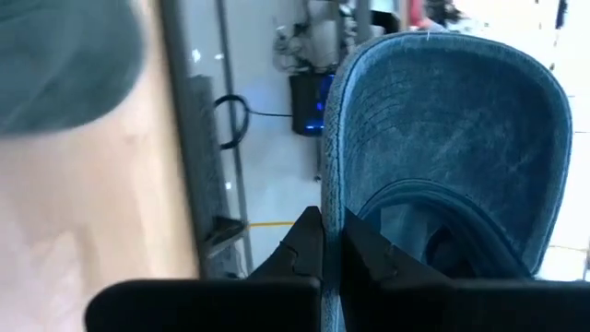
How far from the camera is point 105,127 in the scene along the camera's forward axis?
0.288 m

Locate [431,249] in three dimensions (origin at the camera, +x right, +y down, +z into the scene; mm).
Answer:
(74, 44, 162)

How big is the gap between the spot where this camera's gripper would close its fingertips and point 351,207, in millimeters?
39

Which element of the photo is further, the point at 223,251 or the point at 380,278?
the point at 223,251

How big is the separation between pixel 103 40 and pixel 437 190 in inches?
11.07

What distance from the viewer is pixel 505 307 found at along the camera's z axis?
35 mm

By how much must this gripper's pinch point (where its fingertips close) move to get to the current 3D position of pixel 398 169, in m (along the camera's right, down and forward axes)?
(0.044, -0.018, 0.050)

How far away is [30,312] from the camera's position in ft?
0.799

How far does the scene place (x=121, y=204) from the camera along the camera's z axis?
1.012 ft

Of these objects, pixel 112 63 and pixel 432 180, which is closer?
pixel 432 180

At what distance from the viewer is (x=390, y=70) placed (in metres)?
0.129

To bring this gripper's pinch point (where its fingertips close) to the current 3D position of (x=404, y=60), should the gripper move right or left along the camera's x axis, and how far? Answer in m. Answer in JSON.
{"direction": "right", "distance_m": 0.036}

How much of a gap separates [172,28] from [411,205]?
324mm

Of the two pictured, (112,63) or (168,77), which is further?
(168,77)

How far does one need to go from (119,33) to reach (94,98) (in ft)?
0.214

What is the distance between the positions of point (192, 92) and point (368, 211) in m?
0.296

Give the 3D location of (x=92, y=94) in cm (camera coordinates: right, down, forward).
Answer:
(-17.4, -6.3, 25.2)

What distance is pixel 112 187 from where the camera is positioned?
0.298 meters

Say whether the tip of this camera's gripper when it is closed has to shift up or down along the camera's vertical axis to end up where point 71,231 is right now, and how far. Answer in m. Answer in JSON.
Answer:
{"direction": "down", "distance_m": 0.039}

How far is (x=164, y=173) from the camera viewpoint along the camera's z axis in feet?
1.166

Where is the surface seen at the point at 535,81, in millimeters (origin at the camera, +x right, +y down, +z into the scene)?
(108, -39, 133)

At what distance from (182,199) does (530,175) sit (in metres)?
0.356

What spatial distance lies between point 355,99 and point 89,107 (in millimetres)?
247

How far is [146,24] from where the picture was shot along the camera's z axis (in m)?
0.316

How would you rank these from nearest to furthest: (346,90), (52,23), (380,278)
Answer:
(380,278) → (346,90) → (52,23)

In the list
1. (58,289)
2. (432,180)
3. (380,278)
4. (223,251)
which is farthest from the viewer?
(223,251)

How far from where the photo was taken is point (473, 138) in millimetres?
155
